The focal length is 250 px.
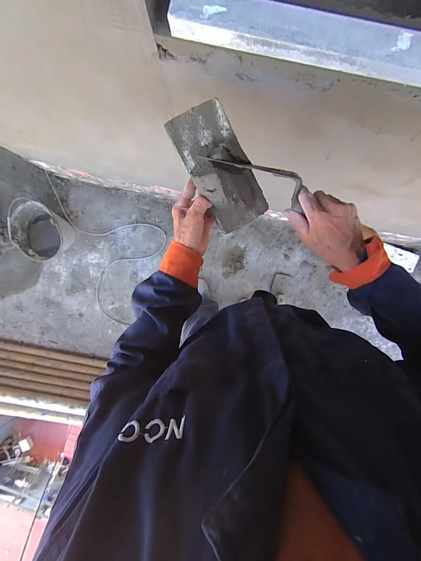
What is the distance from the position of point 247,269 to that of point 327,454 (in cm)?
123.7

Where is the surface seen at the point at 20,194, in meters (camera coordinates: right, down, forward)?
(-1.036, -0.470, 1.398)

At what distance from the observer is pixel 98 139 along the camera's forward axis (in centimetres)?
77.2

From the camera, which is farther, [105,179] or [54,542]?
[105,179]

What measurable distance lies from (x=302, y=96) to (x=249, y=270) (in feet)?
3.295

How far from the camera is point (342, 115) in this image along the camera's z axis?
0.445 metres

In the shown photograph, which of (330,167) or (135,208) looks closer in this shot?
(330,167)

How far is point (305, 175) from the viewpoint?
0.687 m

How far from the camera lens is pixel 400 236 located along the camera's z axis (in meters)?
1.198

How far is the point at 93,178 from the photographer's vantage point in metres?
1.265

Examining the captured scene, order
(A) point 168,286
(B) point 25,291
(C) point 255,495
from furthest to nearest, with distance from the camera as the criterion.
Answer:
(B) point 25,291, (A) point 168,286, (C) point 255,495

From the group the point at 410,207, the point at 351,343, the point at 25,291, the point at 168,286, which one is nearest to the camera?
the point at 351,343

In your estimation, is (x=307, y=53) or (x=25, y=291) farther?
(x=25, y=291)

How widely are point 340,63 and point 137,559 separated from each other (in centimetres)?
55.9

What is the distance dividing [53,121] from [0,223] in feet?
3.318

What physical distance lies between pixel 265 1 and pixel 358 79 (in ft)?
0.547

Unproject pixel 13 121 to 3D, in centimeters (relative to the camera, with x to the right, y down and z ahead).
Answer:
(-58.7, -47.3, 76.3)

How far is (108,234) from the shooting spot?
54.92 inches

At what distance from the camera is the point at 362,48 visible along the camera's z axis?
12.82 inches

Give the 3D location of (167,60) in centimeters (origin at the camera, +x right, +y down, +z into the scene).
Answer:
(-6.8, -35.6, 40.5)

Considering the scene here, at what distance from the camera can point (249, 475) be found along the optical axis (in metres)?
0.145

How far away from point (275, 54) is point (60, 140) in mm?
771

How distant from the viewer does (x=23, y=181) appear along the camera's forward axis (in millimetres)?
1389
